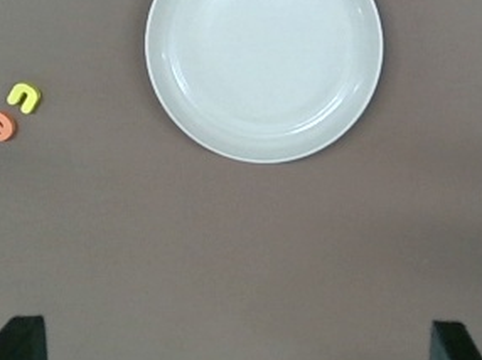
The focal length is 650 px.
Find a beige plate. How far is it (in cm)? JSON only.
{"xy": [265, 42], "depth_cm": 56.6}
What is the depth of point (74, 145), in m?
0.593
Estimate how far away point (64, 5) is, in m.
0.568
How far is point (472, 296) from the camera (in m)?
0.610
